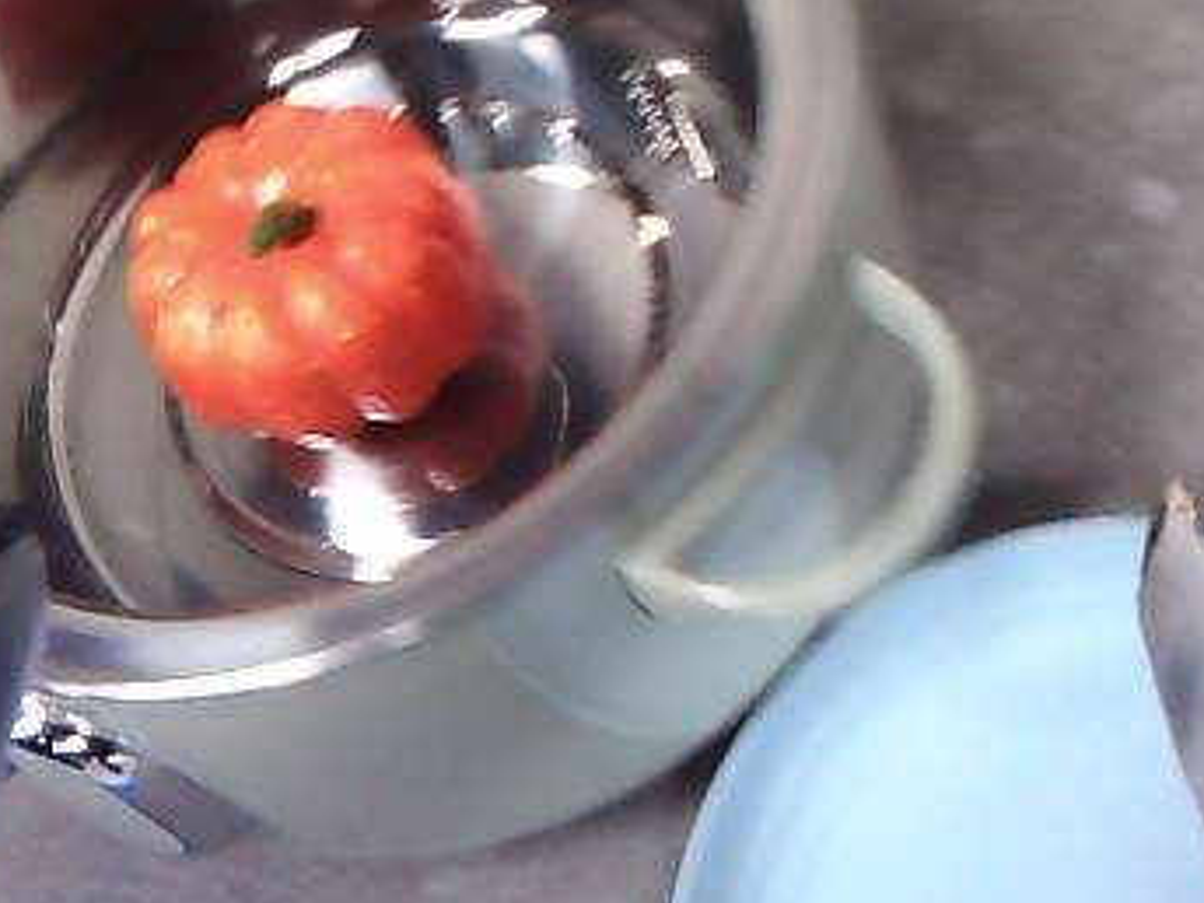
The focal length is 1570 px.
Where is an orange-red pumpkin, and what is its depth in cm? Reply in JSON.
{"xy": [309, 264], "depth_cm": 32.9}
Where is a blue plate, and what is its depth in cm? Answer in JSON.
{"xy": [992, 841], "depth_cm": 33.8}
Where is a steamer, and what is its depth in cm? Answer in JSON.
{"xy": [502, 719], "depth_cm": 28.6}
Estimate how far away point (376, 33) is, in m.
0.424
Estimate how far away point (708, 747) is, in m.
0.367
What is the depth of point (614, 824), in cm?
36.5
